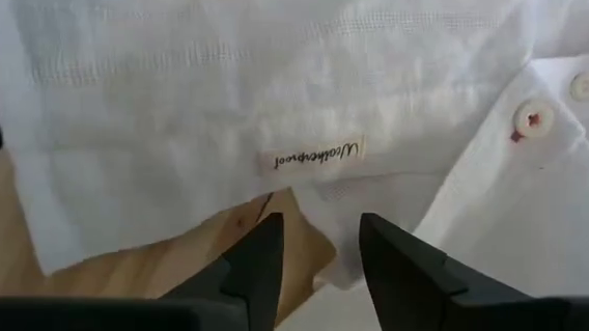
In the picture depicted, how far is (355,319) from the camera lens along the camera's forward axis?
0.12 m

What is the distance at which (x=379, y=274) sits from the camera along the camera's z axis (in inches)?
3.36

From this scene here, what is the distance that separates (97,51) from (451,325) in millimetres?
103

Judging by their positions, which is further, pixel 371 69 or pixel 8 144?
pixel 371 69

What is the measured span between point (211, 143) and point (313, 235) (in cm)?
4.7

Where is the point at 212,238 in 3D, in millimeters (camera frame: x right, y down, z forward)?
(-26, 23, 105)

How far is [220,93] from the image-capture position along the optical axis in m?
0.10

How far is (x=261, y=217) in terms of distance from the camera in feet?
0.36

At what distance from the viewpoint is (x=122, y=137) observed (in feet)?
0.31

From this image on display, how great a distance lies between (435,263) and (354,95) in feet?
0.20

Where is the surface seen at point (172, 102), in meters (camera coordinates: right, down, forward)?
(-0.035, -0.018, 0.097)

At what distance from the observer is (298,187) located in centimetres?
10.9

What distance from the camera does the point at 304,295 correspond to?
0.12m

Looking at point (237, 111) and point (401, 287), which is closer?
point (401, 287)

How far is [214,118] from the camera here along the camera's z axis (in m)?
0.10

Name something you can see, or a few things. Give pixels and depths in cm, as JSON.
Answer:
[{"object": "woven label", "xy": [317, 156], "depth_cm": 10.7}]

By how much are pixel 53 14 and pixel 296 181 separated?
3.10 inches
